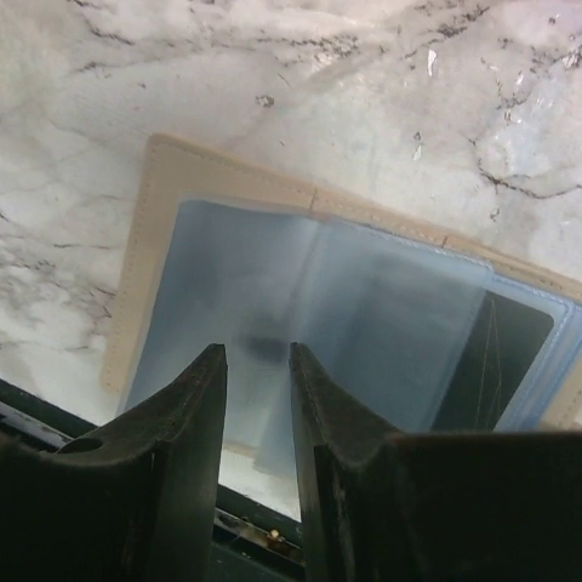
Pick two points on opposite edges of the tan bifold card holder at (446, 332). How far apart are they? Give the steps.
Actual size ≈ 16.4 cm
Edges: (124, 267), (568, 425)
Apparent size = √((568 - 124)² + (425 - 267)²) = 471 px
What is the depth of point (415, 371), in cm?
15.6
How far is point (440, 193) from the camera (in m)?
0.145
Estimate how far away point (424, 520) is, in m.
0.030
